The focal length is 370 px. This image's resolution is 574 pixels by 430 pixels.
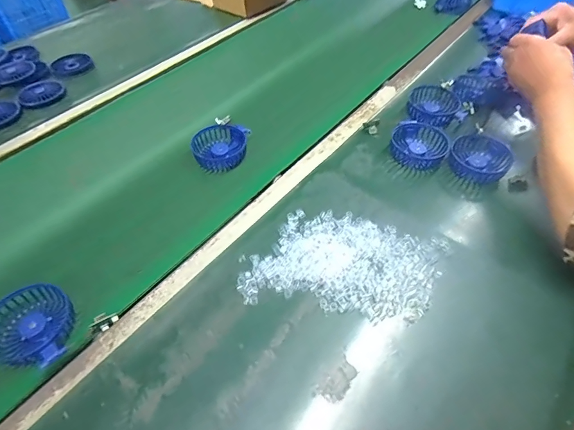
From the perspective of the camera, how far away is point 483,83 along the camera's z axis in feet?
2.320

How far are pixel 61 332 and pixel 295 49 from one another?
89.1 centimetres

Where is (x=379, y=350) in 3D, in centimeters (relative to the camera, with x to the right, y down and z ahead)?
(10.2, 14.9, 40.5)

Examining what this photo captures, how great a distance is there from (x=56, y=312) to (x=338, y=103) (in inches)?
35.79

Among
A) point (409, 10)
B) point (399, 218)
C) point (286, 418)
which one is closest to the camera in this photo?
point (286, 418)

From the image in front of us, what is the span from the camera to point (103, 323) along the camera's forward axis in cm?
42.9

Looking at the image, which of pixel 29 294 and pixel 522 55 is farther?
pixel 522 55

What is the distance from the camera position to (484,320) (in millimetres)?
434

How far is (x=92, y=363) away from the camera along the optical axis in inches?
15.74

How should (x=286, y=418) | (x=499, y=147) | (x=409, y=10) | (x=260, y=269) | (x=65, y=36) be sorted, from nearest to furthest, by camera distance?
(x=286, y=418) → (x=260, y=269) → (x=499, y=147) → (x=65, y=36) → (x=409, y=10)

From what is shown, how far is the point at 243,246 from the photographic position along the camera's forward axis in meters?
0.488

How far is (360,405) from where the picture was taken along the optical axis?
373 mm

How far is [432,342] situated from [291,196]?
26.4 centimetres

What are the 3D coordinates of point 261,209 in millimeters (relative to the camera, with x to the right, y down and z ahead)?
(-36, -8, 527)

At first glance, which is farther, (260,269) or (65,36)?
(65,36)

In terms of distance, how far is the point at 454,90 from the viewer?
2.177ft

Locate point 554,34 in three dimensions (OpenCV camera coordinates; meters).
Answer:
(0.427, -0.288, 0.591)

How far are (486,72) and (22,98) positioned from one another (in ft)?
2.980

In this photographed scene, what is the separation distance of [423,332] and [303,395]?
15.3 centimetres

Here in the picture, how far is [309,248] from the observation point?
47.6 cm

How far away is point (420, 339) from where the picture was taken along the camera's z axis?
16.40 inches

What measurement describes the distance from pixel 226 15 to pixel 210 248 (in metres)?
0.746
